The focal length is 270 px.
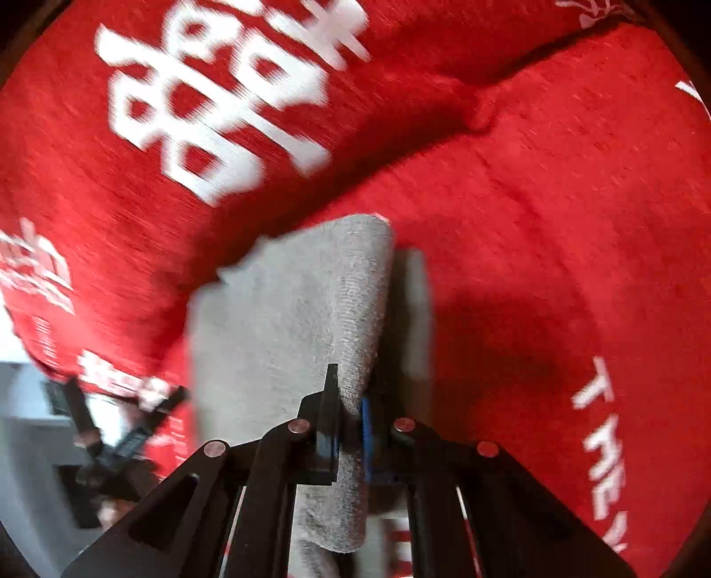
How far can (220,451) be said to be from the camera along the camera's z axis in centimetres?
6.2

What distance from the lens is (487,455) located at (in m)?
0.060

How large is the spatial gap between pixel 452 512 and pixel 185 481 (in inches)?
2.63

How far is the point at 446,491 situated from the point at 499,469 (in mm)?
18

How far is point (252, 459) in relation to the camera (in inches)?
2.58

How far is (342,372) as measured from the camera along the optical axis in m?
0.097

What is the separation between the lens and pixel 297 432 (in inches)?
2.87

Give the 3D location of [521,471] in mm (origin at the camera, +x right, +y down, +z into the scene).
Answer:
(47, 47, 53)

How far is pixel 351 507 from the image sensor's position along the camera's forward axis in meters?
0.083

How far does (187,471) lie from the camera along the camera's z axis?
0.053 m

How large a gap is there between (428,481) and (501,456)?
0.024m

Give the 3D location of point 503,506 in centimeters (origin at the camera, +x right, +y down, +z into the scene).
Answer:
(3.8, 5.0, 4.4)

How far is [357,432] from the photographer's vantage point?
0.300ft

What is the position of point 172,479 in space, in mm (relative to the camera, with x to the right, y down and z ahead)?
(-47, 47, 50)

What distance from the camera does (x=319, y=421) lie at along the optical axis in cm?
7.9
